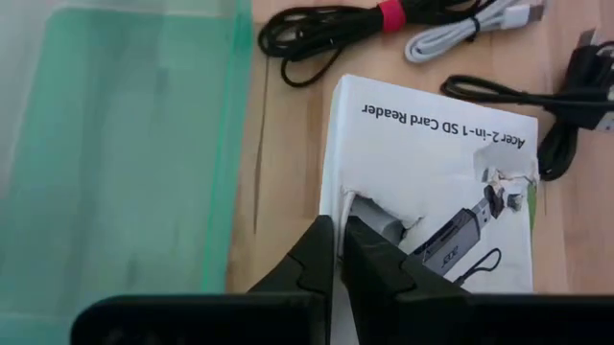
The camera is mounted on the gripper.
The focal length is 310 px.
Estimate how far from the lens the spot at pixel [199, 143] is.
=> 23.4 centimeters.
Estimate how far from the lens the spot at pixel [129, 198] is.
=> 22.7 centimeters.
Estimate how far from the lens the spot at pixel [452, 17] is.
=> 24.3 centimeters.
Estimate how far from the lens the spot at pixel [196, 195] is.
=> 22.8 centimeters.
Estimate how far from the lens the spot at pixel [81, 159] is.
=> 23.1 centimeters.
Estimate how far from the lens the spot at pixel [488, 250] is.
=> 11.8 centimeters.
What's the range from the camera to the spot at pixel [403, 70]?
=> 24.4 centimeters.
